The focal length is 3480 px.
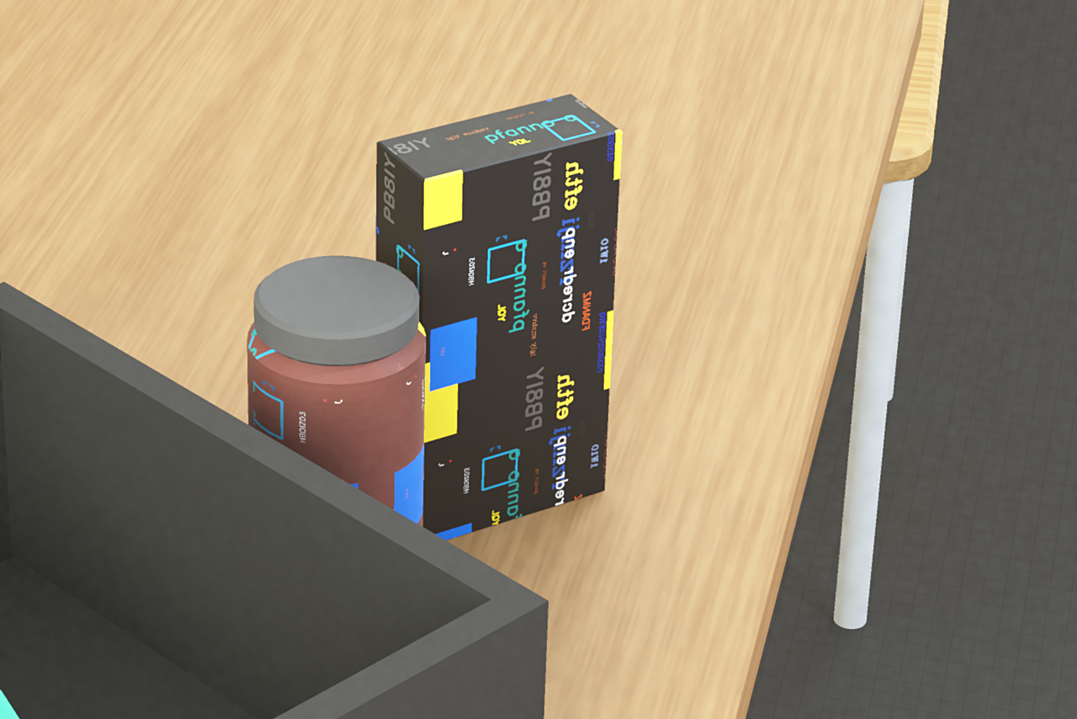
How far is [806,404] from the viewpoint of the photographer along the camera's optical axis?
1.540m

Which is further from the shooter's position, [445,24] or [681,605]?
[445,24]

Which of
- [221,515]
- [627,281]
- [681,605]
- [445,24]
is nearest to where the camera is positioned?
[221,515]

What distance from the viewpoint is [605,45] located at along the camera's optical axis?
6.067 feet

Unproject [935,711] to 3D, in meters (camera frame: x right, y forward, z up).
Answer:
(0.330, 2.895, -0.293)

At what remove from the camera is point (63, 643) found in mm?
1363

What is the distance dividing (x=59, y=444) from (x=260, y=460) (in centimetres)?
12.6

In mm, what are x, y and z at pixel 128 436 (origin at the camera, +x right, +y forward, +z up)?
(-155, 1320, -29)

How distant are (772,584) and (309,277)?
238 mm

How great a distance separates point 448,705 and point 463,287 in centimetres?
25.2

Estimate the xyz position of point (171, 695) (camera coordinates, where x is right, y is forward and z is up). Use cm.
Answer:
(-14.1, 133.5, -12.9)

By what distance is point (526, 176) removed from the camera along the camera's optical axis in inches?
53.97

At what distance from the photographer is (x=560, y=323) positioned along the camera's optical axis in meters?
1.416

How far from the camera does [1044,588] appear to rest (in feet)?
10.027

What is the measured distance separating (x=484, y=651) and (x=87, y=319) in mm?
464

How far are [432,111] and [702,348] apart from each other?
26.4cm

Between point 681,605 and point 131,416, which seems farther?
point 681,605

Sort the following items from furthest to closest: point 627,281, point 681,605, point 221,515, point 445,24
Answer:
point 445,24, point 627,281, point 681,605, point 221,515

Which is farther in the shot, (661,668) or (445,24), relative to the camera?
(445,24)

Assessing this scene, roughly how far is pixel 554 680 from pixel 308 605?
128 mm

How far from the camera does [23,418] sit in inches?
53.91

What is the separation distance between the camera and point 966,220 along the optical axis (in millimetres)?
3640

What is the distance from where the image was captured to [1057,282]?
353.1cm
